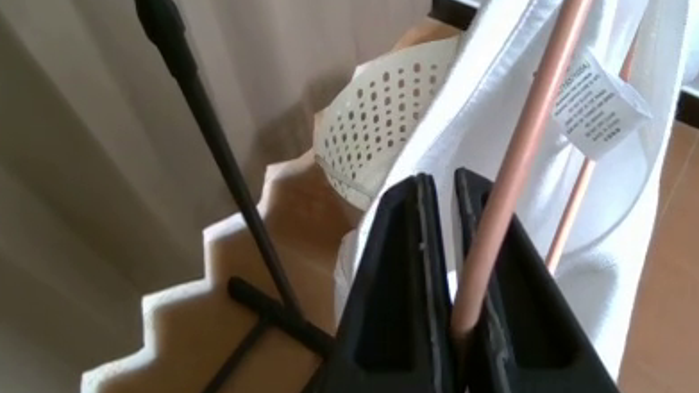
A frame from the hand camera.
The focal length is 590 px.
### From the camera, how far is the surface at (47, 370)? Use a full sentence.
The distance from the camera to the surface at (47, 370) is 1.033 meters.

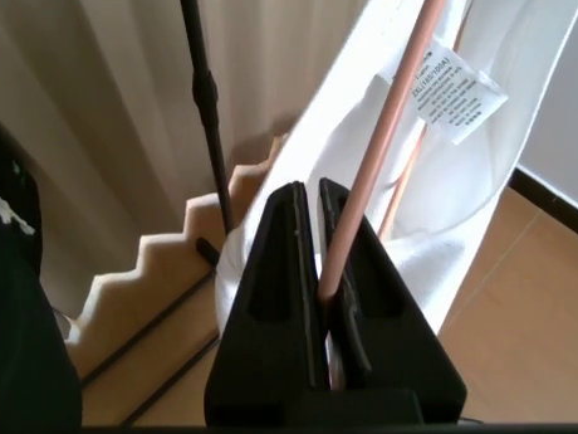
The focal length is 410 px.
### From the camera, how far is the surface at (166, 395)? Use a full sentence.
The distance from the camera to the surface at (166, 395) is 1.100 meters.

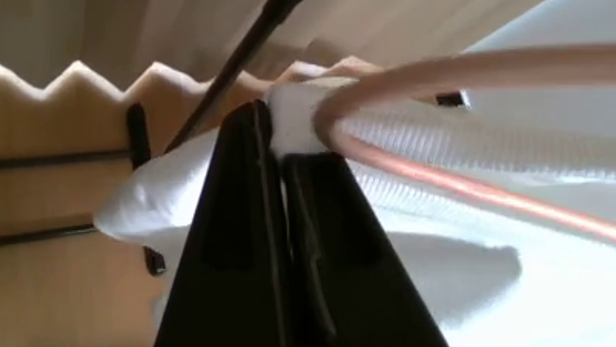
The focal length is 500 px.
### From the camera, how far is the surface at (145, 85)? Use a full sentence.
The distance from the camera to the surface at (145, 85) is 1.197 meters.

